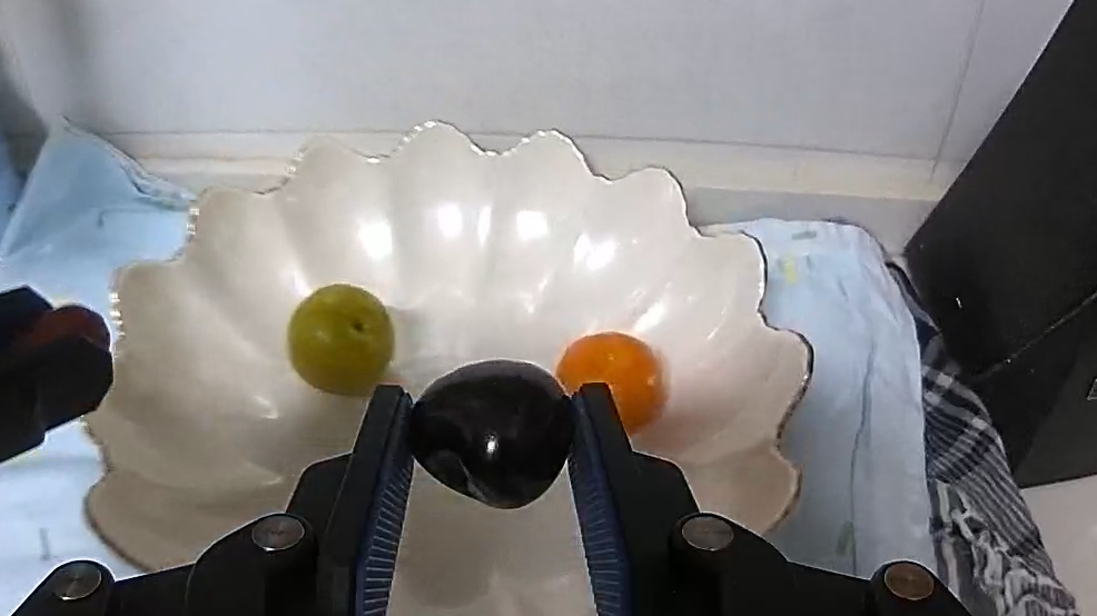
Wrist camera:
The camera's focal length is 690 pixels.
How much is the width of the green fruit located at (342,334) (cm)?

About 4.5 centimetres.

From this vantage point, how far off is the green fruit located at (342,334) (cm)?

About 27.7 centimetres.

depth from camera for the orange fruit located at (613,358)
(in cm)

About 26.9 centimetres.

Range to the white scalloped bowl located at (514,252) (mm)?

About 349 millimetres.

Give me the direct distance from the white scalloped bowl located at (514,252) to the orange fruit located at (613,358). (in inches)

About 3.8 inches.

